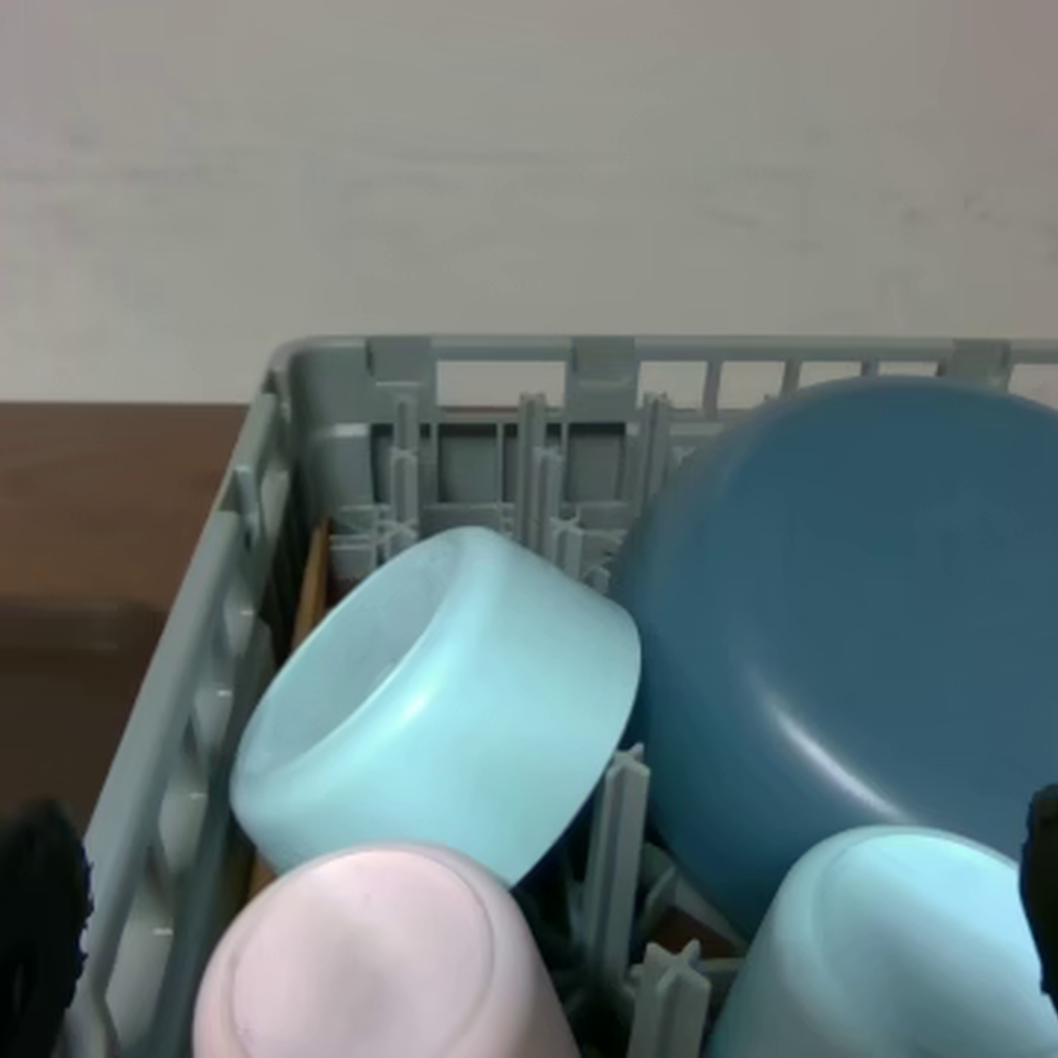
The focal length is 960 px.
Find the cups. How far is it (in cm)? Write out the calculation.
Pixel: (386, 956)
Endpoints: (216, 952), (539, 952)
Size in the image = 539 - 216 = 323 px
Actual size ~ 5.5 cm
Distance from the camera = focal length * actual size / size in the image = 960 * 5.5 / 323 = 16.3 cm
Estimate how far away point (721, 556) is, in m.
0.255
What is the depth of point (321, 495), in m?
0.447
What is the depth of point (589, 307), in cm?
60.0
